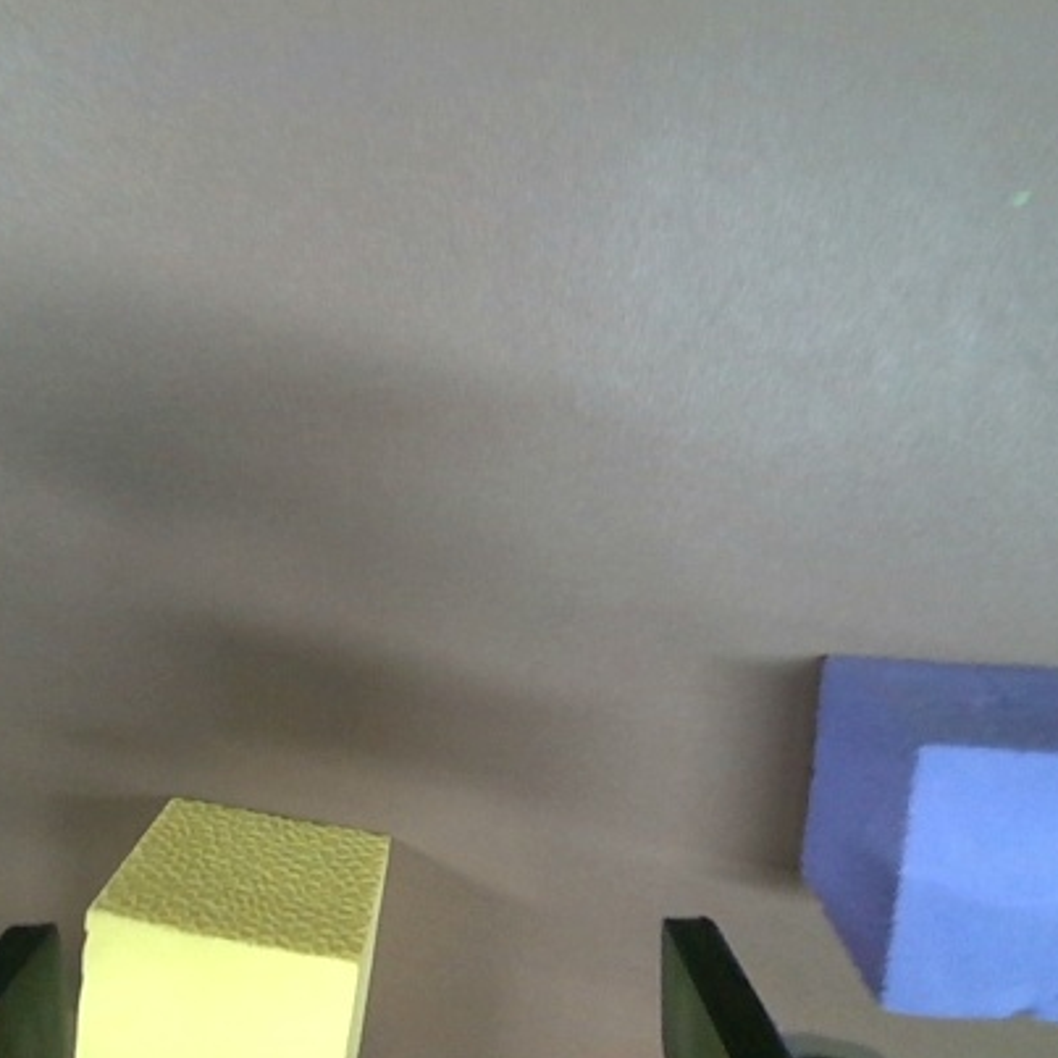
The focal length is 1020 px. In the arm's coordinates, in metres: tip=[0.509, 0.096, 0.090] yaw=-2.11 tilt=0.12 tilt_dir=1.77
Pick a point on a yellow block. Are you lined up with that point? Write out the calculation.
Yellow block: pixel (229, 1019)
Spot straight below the gripper: (418, 726)
Offset right in the image ≈ -0.034 m
Offset up in the image ≈ -0.044 m
Image right, in the arm's axes = (cos(yaw), sin(yaw)) = (cos(-2.11), sin(-2.11)) = (-0.513, -0.858)
Image up, in the arm's axes = (-sin(yaw), cos(yaw)) = (0.858, -0.513)
Move = offset right × image right + offset up × image up = -0.034 × (-0.513, -0.858) + (-0.044) × (0.858, -0.513) = (-0.020, 0.052) m
Goal = tip + move = (0.509, 0.096) + (-0.020, 0.052) = (0.489, 0.148) m
Distance to move = √((-0.020)² + 0.052²) = 0.056 m
Lined up (within 0.02 m)? 0.056 ≥ 0.02, so no
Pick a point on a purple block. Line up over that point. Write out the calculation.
Purple block: pixel (1004, 836)
Spot straight below the gripper: (418, 726)
Offset right in the image ≈ 0.118 m
Offset up in the image ≈ 0.000 m
Image right, in the arm's axes = (cos(yaw), sin(yaw)) = (cos(-2.11), sin(-2.11)) = (-0.513, -0.858)
Image up, in the arm's axes = (-sin(yaw), cos(yaw)) = (0.858, -0.513)
Move = offset right × image right + offset up × image up = 0.118 × (-0.513, -0.858) + 0.000 × (0.858, -0.513) = (-0.061, -0.101) m
Goal = tip + move = (0.509, 0.096) + (-0.061, -0.101) = (0.448, -0.005) m
Distance to move = √((-0.061)² + (-0.101)²) = 0.118 m
Already lined up (within 0.02 m)? 0.118 ≥ 0.02, so no
